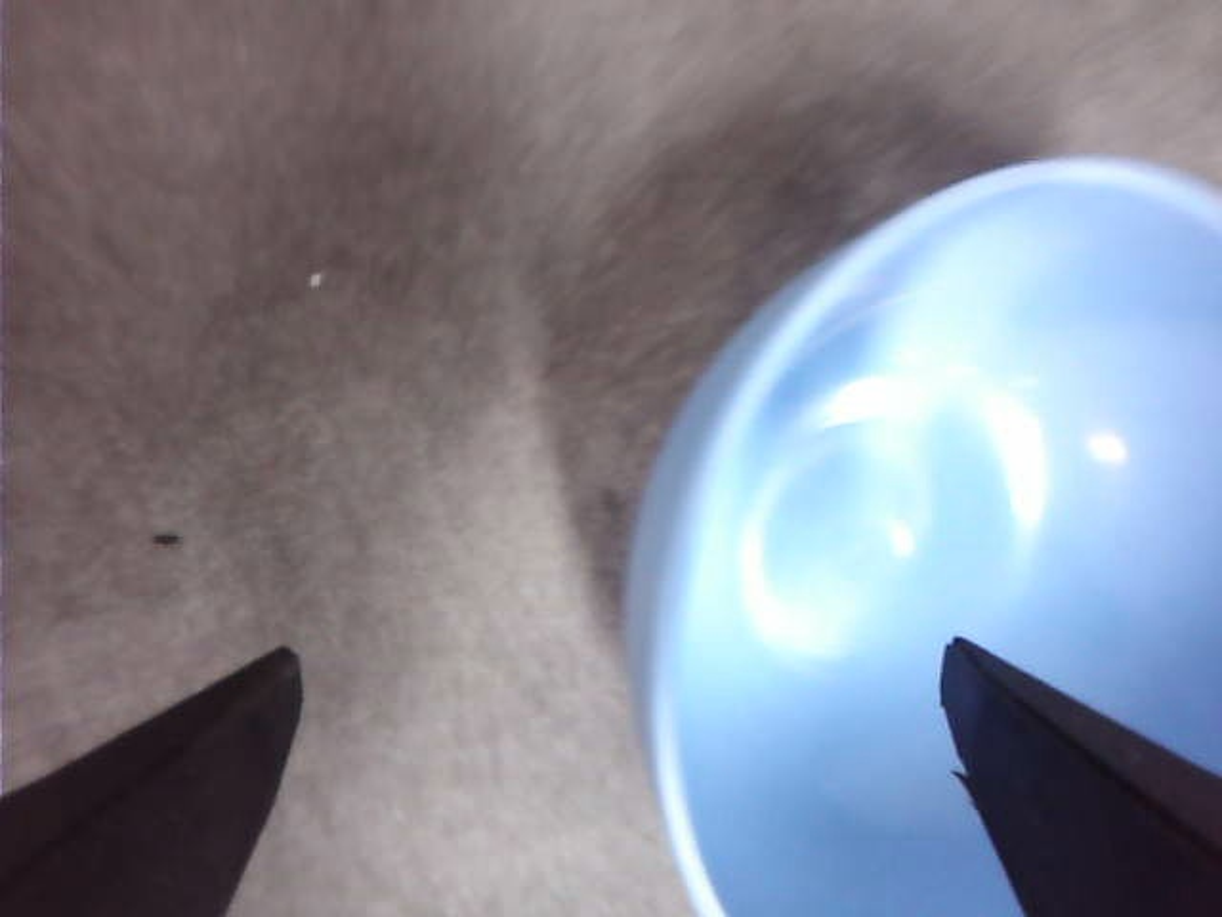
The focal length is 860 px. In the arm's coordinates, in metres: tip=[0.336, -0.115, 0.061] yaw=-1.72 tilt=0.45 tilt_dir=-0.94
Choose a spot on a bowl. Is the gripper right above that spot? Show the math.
Bowl: pixel (936, 554)
Spot straight below the gripper: (632, 667)
Error right in the image ≈ 0.074 m
Error up in the image ≈ 0.008 m
Image right, in the arm's axes = (cos(yaw), sin(yaw)) = (cos(-1.72), sin(-1.72)) = (-0.149, -0.989)
Image up, in the arm's axes = (-sin(yaw), cos(yaw)) = (0.989, -0.149)
Move = error right * image right + error up * image up = 0.074 * (-0.149, -0.989) + 0.008 * (0.989, -0.149) = (-0.003, -0.074) m
Goal = tip + move = (0.336, -0.115) + (-0.003, -0.074) = (0.333, -0.189) m
Distance to move = sqrt((-0.003)^2 + (-0.074)^2) = 0.074 m
Lined up (within 0.02 m)? 0.074 >= 0.02, so no
